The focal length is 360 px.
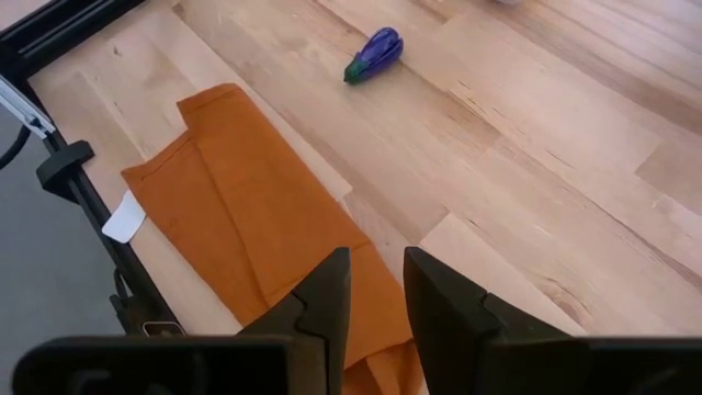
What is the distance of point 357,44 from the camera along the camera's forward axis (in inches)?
16.05

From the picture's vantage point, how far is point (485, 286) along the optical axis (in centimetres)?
29.0

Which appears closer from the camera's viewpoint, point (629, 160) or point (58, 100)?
point (629, 160)

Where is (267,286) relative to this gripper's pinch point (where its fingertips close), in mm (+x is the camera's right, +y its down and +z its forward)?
(-81, 56, 196)

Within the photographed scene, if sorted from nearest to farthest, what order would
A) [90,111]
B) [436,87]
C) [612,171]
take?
[612,171] < [436,87] < [90,111]

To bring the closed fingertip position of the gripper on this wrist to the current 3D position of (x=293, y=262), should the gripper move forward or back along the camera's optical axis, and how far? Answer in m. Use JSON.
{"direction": "forward", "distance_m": 0.201}

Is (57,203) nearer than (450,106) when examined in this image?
No

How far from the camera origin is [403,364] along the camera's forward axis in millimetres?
262

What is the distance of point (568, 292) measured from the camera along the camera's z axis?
281 millimetres

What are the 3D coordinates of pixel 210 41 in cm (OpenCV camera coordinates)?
(-17.4, -19.9, 44.1)

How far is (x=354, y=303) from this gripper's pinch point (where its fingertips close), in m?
0.187

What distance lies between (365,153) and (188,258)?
197 mm

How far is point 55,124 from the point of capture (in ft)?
1.388

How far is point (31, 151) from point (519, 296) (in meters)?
0.555

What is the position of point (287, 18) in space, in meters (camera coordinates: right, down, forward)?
(-0.076, -0.227, 0.439)

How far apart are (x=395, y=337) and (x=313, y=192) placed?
0.149m

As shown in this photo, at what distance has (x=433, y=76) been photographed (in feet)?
1.237

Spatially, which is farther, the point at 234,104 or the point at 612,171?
the point at 234,104

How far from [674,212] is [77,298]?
0.543 m

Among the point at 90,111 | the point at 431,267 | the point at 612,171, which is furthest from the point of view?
the point at 90,111

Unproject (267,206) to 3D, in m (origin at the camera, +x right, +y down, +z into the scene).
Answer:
(-0.078, 0.006, 0.335)

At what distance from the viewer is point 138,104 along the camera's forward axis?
41.7cm

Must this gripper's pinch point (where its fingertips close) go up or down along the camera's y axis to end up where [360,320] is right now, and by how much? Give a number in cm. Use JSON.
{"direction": "down", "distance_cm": 7.6}

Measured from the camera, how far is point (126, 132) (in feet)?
1.322

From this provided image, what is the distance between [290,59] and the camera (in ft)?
1.352

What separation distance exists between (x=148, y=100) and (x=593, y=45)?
1.635ft
